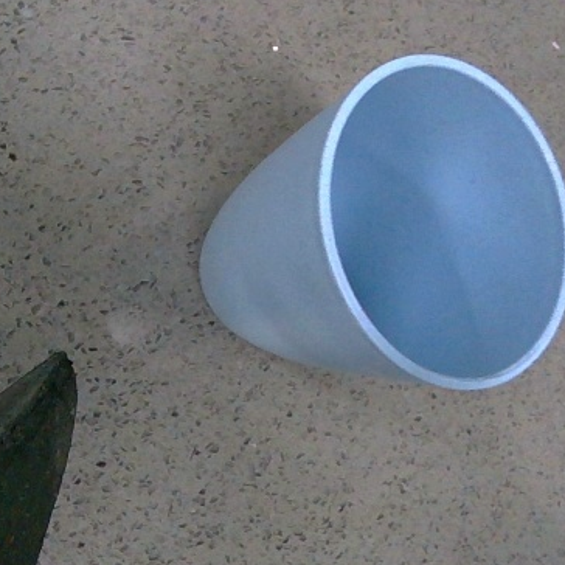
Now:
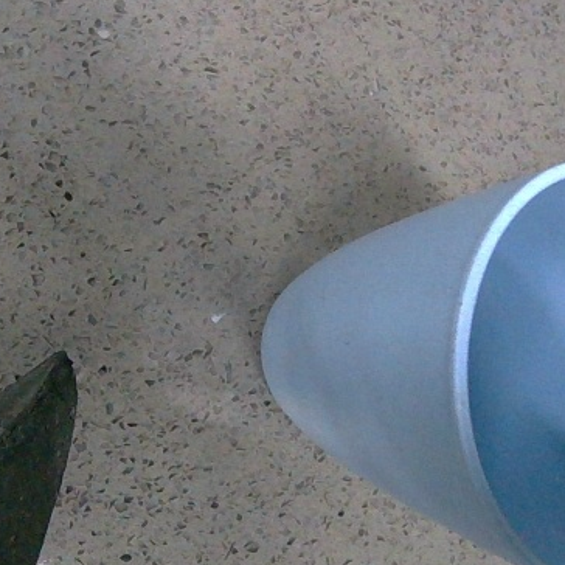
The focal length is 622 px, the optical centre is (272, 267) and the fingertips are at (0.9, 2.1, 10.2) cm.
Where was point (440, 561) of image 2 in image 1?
[383, 449]
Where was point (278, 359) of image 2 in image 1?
[215, 282]
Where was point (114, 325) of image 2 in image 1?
[66, 264]
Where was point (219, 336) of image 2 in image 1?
[162, 267]
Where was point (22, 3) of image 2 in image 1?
out of view
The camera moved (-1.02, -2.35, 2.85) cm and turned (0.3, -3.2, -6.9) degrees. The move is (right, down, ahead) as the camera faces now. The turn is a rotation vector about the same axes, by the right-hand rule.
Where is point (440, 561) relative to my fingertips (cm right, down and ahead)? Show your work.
Same point in image 1: (383, 449)
Lens distortion: small
With the camera's turn undone = (383, 449) rotated by (-0.3, 3.2, 6.9) degrees = (396, 469)
Disparity in y = 469 − 561 = -92 px
Pixels from centre = 469 − 267 = 202 px
Depth = (focal length × move down − pixels from centre × move ahead) / disparity = (622 × (-2.35) − 202 × 2.85) / (-92) = (-1461.7 − 575.7) / (-92) = -2037.4 / (-92) = 22.1 cm
Right of the camera = (x − centre x) × depth / focal length = (440 − 272) × 22.1 / 622 = 6.0 cm
Down from the camera = (y − centre y) × depth / focal length = (561 − 267) × 22.1 / 622 = 10.4 cm
Offset = (right, down, depth) − fingertips = (6.0, 10.4, 22.1) − (0.9, 2.1, 10.2) = (5.1, 8.3, 11.9) cm
Between the fingers? no
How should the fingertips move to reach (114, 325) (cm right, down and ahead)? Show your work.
Same point in image 1: (66, 264)
Lens distortion: small
With the camera's turn undone = (66, 264) rotated by (-0.3, 3.2, 6.9) degrees = (105, 245)
Disparity in y = 245 − 325 = -80 px
Pixels from centre = 245 − 267 = -22 px
Depth = (focal length × move down − pixels from centre × move ahead) / disparity = (622 × (-2.35) − (-22) × 2.85) / (-80) = (-1461.7 − (-62.7)) / (-80) = -1399 / (-80) = 17.5 cm
Right of the camera = (x − centre x) × depth / focal length = (114 − 272) × 17.5 / 622 = -4.4 cm
Down from the camera = (y − centre y) × depth / focal length = (325 − 267) × 17.5 / 622 = 1.6 cm
Offset = (right, down, depth) − fingertips = (-4.4, 1.6, 17.5) − (0.9, 2.1, 10.2) = (-5.3, -0.5, 7.3) cm
Between the fingers? no
